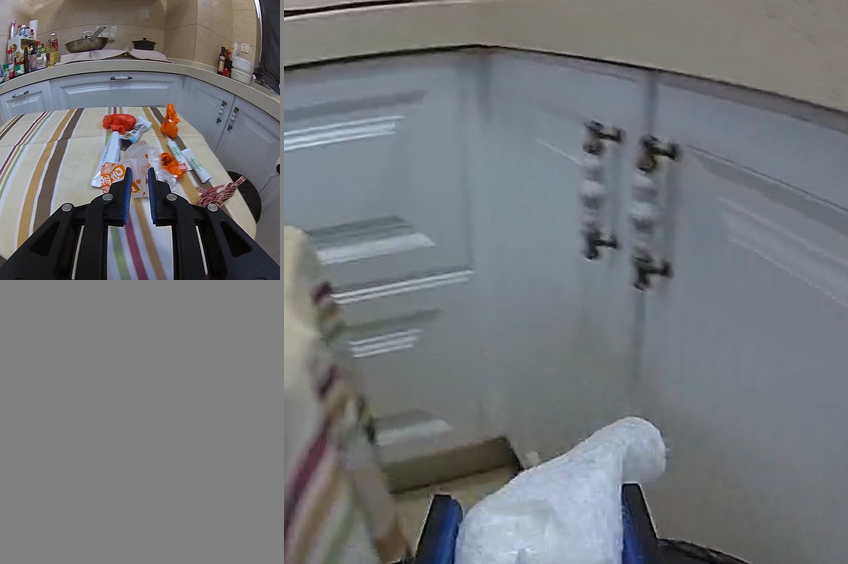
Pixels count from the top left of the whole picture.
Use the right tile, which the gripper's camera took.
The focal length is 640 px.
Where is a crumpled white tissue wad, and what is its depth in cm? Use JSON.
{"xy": [555, 561], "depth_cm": 10.1}
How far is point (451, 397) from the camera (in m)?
1.003
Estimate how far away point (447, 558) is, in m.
0.104
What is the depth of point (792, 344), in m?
0.363
